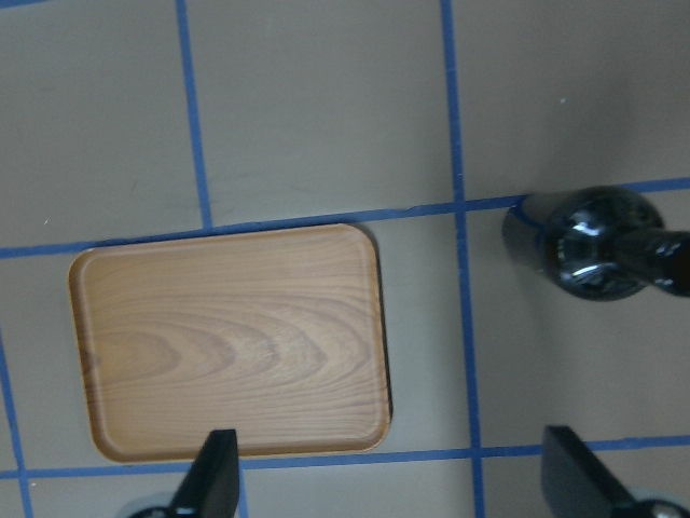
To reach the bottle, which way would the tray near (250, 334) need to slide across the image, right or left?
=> right
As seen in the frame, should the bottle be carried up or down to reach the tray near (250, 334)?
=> down
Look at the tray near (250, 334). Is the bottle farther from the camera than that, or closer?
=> closer
